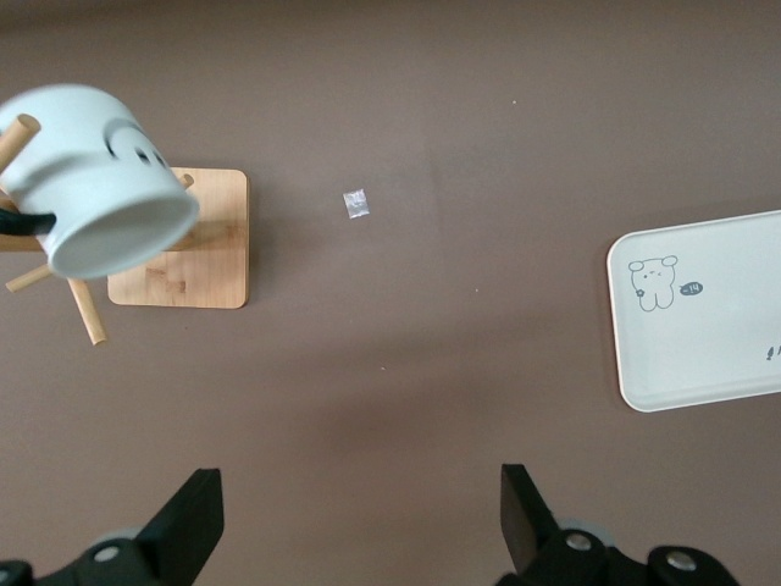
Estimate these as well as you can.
In the plane at right angles to the fingers, the tool must move to align with the cup by 6 in left and 5 in up.
To be level with the cup, the gripper must still advance 4 in.
